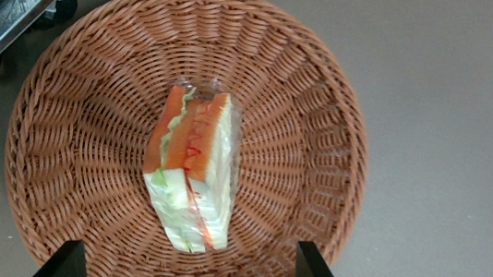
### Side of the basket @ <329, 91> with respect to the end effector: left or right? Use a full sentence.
Aligning the TCP with the basket @ <329, 91> requires a shift to the right.

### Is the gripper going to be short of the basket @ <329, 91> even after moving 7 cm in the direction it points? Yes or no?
yes

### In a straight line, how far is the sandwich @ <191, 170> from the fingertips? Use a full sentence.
The separation between the fingertips and the sandwich @ <191, 170> measures 5.7 cm.

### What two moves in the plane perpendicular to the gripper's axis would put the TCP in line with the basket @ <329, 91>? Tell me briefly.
Go 10.3 cm right and 6.3 cm up.

